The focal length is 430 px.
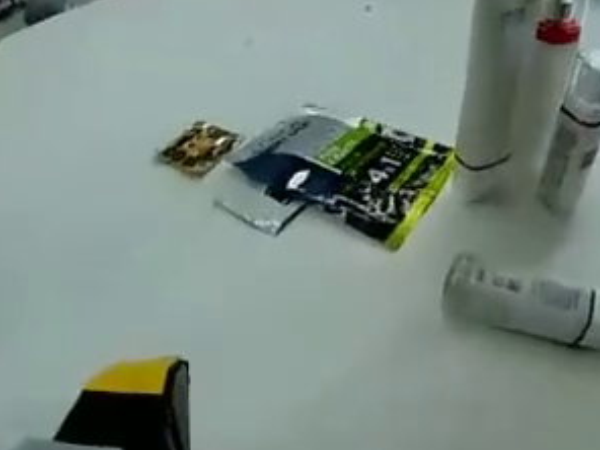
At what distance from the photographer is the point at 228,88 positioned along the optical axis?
45.5 centimetres

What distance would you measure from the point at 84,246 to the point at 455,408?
28.0 cm

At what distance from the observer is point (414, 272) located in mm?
261

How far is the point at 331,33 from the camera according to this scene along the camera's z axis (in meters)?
0.548

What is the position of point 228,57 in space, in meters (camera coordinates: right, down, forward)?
(-0.100, -0.205, 0.515)

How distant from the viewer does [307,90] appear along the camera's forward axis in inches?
17.09

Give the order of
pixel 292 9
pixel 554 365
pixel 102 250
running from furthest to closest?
1. pixel 292 9
2. pixel 102 250
3. pixel 554 365

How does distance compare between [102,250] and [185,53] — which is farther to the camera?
[185,53]

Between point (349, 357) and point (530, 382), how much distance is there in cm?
9.9

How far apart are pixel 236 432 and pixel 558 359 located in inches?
7.05

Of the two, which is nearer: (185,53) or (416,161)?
(416,161)

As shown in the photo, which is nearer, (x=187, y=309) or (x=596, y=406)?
(x=596, y=406)

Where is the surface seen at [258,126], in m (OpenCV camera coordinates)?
(-0.041, -0.089, 0.393)

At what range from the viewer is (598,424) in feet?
0.552

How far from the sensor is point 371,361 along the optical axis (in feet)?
0.733

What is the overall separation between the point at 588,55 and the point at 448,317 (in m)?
0.184

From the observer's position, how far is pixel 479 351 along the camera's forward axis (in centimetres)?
21.6

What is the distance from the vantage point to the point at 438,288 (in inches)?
9.81

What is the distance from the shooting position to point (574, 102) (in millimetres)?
218

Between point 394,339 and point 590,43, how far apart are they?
1.912 ft

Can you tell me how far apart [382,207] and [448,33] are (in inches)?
14.55

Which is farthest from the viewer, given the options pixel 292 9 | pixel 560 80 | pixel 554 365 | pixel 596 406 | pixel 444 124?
pixel 292 9

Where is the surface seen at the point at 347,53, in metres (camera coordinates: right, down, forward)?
(0.052, -0.208, 0.494)
